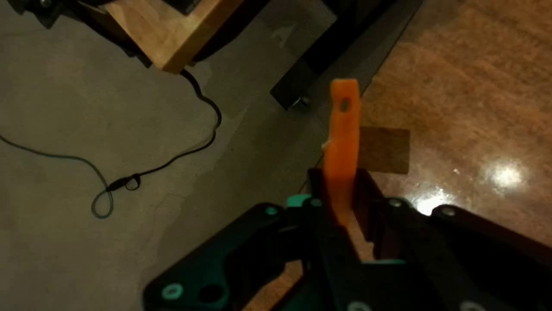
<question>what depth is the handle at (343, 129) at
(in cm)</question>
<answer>around 14.7 cm</answer>
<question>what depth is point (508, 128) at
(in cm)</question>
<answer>around 20.9 cm</answer>
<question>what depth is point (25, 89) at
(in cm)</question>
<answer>around 123.6 cm</answer>
